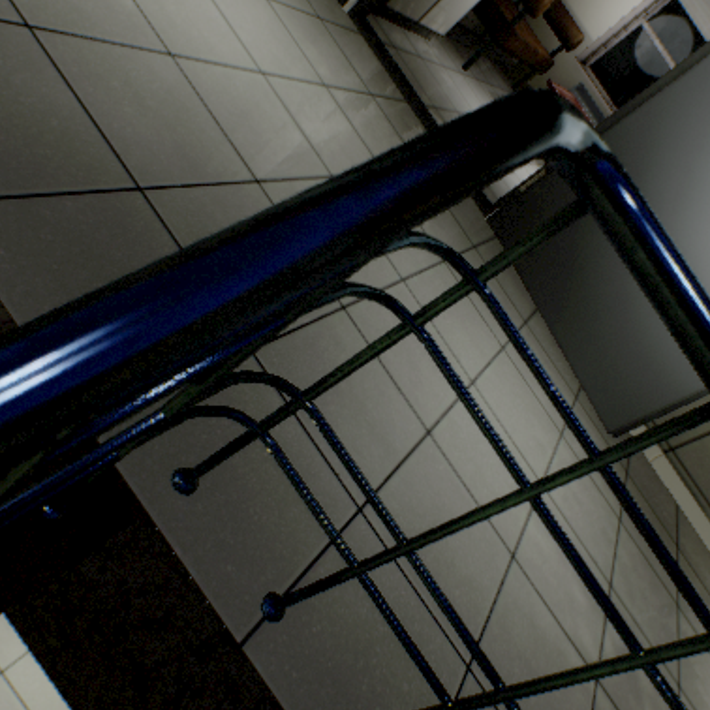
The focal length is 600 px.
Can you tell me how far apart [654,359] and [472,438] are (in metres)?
1.47

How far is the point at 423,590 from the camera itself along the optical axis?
1581 mm

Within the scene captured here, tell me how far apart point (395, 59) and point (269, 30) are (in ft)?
5.06

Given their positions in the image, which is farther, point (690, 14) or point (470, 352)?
point (690, 14)

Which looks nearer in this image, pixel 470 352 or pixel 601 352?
pixel 470 352

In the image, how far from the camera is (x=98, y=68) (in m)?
1.72

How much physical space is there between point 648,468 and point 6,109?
141 inches

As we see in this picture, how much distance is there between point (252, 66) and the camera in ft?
7.91

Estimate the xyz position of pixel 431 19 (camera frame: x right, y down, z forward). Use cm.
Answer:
(61, -261, 463)

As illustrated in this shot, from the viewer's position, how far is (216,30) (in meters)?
2.34

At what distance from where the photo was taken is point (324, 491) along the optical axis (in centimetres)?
151

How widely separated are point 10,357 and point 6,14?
1647 millimetres

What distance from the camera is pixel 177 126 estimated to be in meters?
1.85

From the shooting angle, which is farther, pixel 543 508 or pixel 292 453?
pixel 292 453

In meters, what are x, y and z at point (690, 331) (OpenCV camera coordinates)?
(0.42, -0.03, 0.71)

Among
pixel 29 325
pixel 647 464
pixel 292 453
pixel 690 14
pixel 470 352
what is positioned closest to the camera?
pixel 29 325

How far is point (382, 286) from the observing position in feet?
7.43

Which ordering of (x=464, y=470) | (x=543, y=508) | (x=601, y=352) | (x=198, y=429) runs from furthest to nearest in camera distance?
(x=601, y=352), (x=464, y=470), (x=198, y=429), (x=543, y=508)

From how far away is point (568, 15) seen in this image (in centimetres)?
668

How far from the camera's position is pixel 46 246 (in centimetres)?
130

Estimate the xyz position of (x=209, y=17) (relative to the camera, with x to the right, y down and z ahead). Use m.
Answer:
(-0.55, -1.30, 2.35)

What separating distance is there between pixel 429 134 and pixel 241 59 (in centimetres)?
218

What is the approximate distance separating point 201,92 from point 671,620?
9.57 feet
